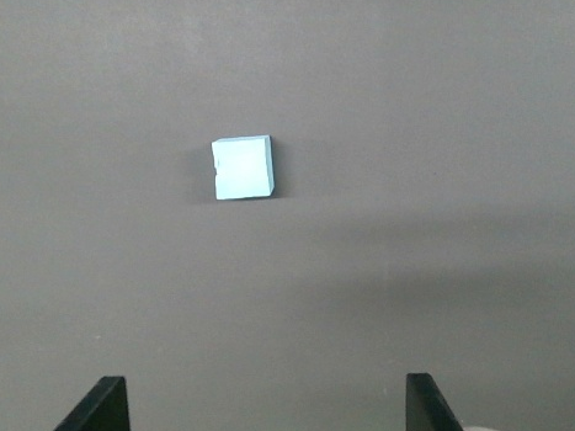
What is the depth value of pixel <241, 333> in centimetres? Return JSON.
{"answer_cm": 62.6}
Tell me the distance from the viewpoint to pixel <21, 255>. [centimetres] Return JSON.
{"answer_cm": 61.5}
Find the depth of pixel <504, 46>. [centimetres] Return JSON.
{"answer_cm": 53.1}
